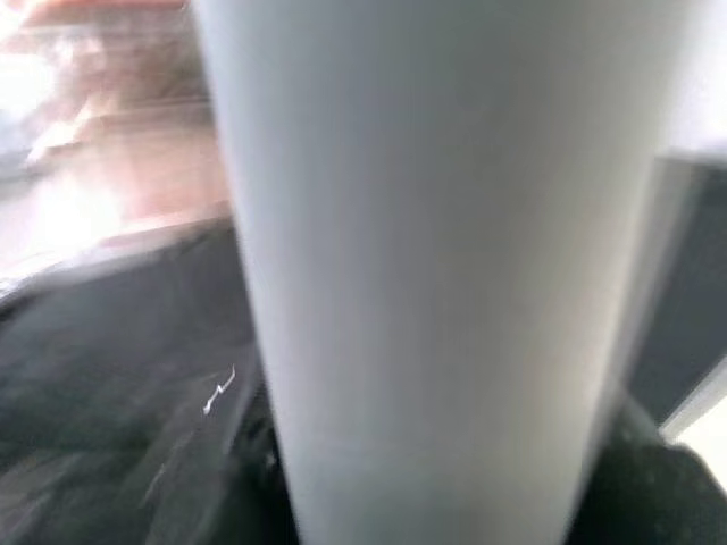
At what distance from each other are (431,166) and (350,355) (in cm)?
2.5

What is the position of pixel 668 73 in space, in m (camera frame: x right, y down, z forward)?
(0.030, -0.019, 0.045)

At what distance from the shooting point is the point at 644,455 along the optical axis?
0.066m

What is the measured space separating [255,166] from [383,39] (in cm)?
2.0

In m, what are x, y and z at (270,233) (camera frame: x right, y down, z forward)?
(-0.011, -0.004, 0.055)

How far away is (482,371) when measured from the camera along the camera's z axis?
5.4cm

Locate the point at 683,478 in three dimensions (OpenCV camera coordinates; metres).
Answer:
(0.044, 0.029, 0.064)

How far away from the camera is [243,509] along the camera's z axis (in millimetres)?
60

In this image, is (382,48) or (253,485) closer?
(382,48)

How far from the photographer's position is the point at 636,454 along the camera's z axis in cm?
6.6

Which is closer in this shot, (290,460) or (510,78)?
(510,78)

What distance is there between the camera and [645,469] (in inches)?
2.57

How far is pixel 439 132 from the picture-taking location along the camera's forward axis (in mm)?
44

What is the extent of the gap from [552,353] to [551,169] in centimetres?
2.3

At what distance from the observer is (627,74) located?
0.044 m

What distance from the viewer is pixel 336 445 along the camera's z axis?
62 millimetres

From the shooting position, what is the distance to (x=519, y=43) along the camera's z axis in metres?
0.041

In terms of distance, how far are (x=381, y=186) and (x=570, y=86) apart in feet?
0.067

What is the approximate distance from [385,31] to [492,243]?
23 mm
